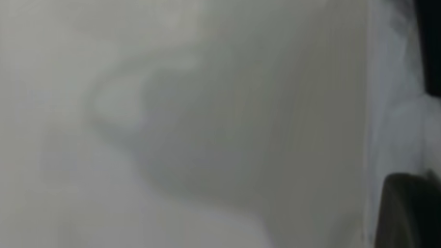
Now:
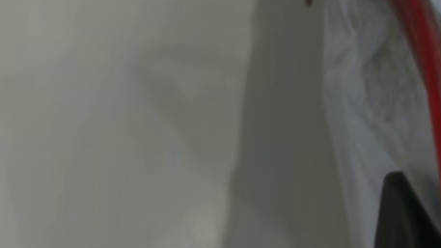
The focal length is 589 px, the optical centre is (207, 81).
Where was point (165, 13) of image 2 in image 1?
out of view
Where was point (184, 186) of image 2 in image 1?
out of view
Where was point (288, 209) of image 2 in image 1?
out of view
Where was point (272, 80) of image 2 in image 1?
out of view
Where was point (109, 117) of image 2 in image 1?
out of view
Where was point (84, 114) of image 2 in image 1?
out of view
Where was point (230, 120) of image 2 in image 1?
out of view
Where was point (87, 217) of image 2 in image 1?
out of view
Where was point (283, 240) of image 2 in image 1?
out of view
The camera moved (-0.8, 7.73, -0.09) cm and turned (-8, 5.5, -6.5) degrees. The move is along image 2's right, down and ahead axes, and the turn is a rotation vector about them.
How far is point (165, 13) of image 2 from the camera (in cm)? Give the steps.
Match in image 1: out of view, so can't triangulate
Estimated depth ~ 27.8 cm
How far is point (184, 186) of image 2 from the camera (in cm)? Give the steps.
Match in image 1: out of view, so can't triangulate
Estimated depth ~ 25.1 cm
